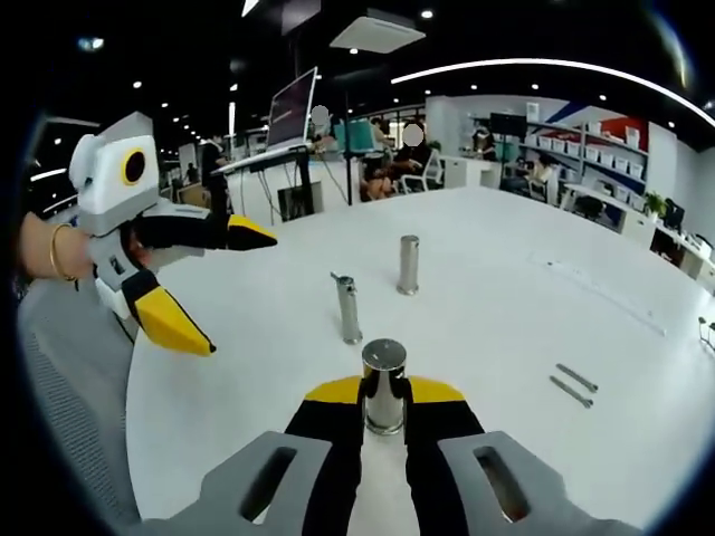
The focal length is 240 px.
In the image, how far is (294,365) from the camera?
0.18 meters

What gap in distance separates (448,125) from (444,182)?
2.85 m

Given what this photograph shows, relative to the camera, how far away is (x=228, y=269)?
33.0 cm

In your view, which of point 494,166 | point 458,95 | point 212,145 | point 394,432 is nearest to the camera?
point 394,432

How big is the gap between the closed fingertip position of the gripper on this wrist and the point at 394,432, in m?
0.04

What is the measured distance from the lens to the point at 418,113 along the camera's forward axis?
4981 mm

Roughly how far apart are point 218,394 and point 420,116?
648.6 cm

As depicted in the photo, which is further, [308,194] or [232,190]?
[232,190]

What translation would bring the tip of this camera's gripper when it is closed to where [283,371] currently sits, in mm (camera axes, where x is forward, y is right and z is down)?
(49, -78, 20)

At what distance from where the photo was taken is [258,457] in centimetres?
4.3

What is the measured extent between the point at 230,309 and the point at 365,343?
16.8 centimetres

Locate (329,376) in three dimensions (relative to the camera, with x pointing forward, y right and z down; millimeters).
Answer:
(171, -34, 82)

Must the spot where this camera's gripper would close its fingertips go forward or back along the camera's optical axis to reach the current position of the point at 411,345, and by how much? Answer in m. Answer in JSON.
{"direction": "forward", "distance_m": 0.072}

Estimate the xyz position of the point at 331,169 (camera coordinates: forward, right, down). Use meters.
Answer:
(1.954, -0.368, -0.926)

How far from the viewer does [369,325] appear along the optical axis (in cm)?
22.3

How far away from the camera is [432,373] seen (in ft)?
0.56

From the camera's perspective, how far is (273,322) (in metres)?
0.23

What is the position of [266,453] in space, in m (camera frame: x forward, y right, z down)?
(0.045, -0.028, 0.048)

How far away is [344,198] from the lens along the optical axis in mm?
2108

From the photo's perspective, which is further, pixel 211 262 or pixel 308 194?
pixel 308 194

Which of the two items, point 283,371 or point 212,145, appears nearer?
point 283,371

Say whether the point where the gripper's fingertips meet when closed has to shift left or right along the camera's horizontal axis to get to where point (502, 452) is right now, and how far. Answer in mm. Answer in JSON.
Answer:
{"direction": "right", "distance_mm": 31}

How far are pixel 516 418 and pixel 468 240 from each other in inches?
12.75

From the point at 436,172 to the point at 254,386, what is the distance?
12.589 ft

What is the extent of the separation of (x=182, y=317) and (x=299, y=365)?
0.375 ft

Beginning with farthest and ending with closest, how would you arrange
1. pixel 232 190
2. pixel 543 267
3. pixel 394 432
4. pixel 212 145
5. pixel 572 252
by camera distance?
pixel 212 145 → pixel 232 190 → pixel 572 252 → pixel 543 267 → pixel 394 432

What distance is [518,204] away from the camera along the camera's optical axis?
662 mm
